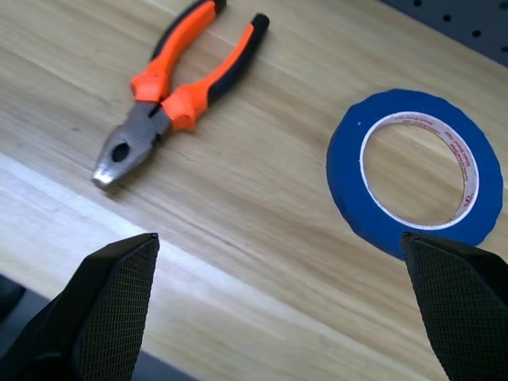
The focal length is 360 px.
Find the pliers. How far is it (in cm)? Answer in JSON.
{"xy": [159, 112], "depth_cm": 20.4}
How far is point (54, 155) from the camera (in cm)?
20.0
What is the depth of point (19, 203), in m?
0.19
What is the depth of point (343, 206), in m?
0.22
